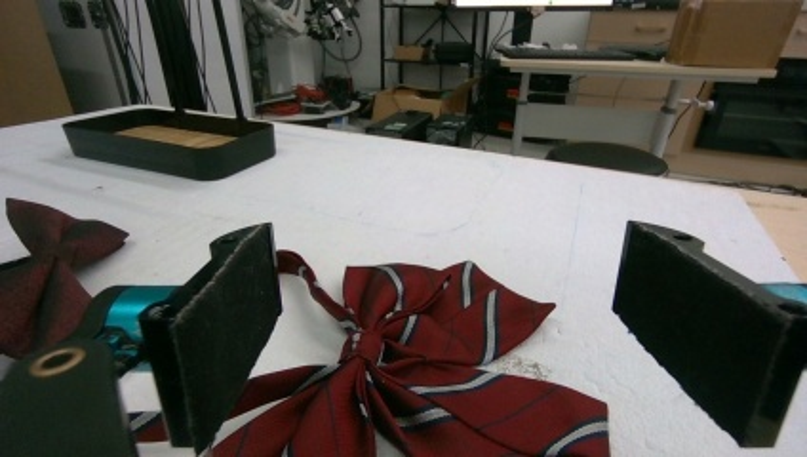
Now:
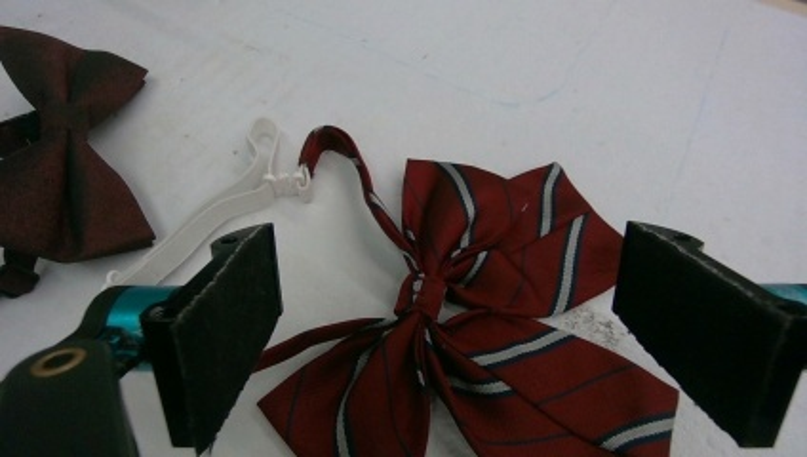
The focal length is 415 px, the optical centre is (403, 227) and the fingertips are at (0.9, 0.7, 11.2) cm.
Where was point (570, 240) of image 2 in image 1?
[488, 308]
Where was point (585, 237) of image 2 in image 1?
[500, 303]
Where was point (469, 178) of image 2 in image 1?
[397, 268]
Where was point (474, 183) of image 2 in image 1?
[402, 271]
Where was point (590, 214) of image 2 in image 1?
[502, 288]
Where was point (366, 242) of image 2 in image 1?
[312, 331]
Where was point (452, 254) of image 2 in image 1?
[386, 315]
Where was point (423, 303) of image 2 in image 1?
[362, 350]
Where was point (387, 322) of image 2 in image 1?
[330, 369]
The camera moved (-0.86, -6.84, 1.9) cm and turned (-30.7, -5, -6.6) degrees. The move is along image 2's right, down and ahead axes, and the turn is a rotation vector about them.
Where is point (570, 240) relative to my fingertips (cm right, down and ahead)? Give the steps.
Match in image 1: (488, 308)
Lens distortion: small
Without the rotation = (488, 308) rotated by (30.7, 5, 6.6) degrees = (534, 91)
Parallax in y = 91 − 240 = -149 px
Pixels from centre = 91 − 227 = -136 px
Depth = (focal length × move down − pixels from centre × move ahead) ÷ parallax = (415 × (-6.84) − (-136) × 1.9) ÷ (-149) = (-2838.6 − (-258.4)) ÷ (-149) = -2580.2 ÷ (-149) = 17.3 cm
Right of the camera = (x − centre x) × depth ÷ focal length = (570 − 403) × 17.3 ÷ 415 = 7.0 cm
Down from the camera = (y − centre y) × depth ÷ focal length = (240 − 227) × 17.3 ÷ 415 = 0.5 cm
Offset = (right, down, depth) − fingertips = (7.0, 0.5, 17.3) − (0.9, 0.7, 11.2) = (6.1, -0.2, 6.1) cm
Would the fingertips close on that exact spot? no
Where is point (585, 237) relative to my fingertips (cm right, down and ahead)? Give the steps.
Match in image 1: (500, 303)
Lens distortion: small
Without the rotation = (500, 303) rotated by (30.7, 5, 6.6) degrees = (548, 87)
Parallax in y = 87 − 237 = -150 px
Pixels from centre = 87 − 227 = -140 px
Depth = (focal length × move down − pixels from centre × move ahead) ÷ parallax = (415 × (-6.84) − (-140) × 1.9) ÷ (-150) = (-2838.6 − (-266)) ÷ (-150) = -2572.6 ÷ (-150) = 17.2 cm
Right of the camera = (x − centre x) × depth ÷ focal length = (585 − 403) × 17.2 ÷ 415 = 7.5 cm
Down from the camera = (y − centre y) × depth ÷ focal length = (237 − 227) × 17.2 ÷ 415 = 0.4 cm
Offset = (right, down, depth) − fingertips = (7.5, 0.4, 17.2) − (0.9, 0.7, 11.2) = (6.6, -0.3, 6.0) cm
Would the fingertips close on that exact spot? no
